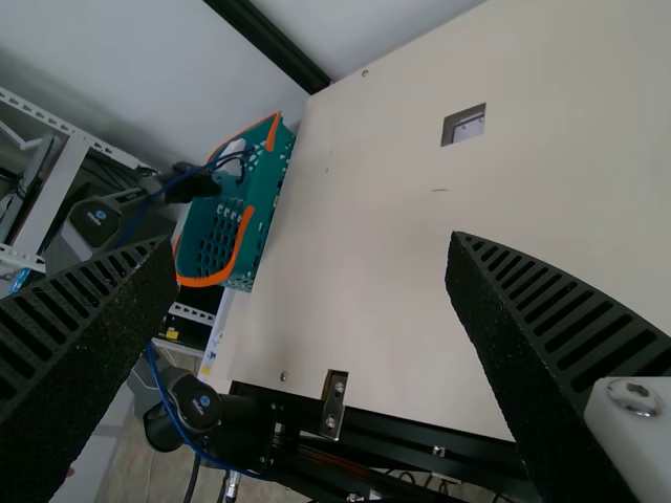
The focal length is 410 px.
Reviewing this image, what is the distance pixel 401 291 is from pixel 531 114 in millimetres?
260

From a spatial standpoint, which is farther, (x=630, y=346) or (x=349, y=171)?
(x=349, y=171)

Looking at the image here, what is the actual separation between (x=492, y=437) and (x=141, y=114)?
122.8 cm

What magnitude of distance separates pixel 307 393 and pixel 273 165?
1.488 ft

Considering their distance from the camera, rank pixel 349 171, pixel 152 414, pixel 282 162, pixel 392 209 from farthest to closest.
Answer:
pixel 282 162 → pixel 349 171 → pixel 392 209 → pixel 152 414

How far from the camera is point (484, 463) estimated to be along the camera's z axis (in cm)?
37.9

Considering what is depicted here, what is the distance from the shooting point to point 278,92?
98.3cm

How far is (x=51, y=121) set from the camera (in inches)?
43.66

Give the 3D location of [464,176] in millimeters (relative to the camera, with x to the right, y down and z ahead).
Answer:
(160, -93, 512)

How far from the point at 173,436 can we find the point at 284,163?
544 mm

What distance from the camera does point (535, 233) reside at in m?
0.42

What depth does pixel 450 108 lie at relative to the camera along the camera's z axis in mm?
577

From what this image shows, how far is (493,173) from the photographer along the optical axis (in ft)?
1.59

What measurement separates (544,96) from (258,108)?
758mm

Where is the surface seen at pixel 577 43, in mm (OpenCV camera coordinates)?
(280, -241, 472)

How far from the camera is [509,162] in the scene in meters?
0.47

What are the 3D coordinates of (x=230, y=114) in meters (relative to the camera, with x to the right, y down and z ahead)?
(-0.287, -0.369, 1.109)

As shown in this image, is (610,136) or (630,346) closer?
(630,346)

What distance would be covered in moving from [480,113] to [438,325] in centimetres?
28.3

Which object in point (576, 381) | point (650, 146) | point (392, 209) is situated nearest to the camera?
point (576, 381)

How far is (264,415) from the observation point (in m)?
0.58

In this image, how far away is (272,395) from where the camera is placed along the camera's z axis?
60.5 centimetres

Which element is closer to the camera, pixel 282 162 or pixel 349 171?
pixel 349 171
